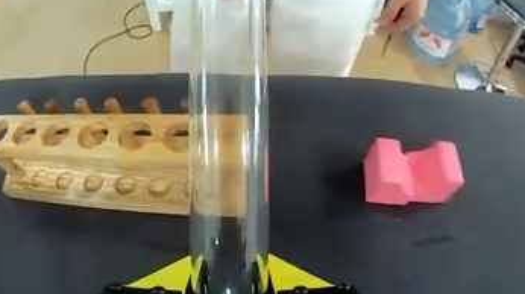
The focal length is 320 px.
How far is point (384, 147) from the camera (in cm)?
23.8
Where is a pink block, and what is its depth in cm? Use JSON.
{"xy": [436, 167], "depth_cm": 23.2}
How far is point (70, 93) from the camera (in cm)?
32.6
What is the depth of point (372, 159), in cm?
24.9
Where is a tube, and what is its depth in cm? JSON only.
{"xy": [226, 76], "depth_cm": 9.7}
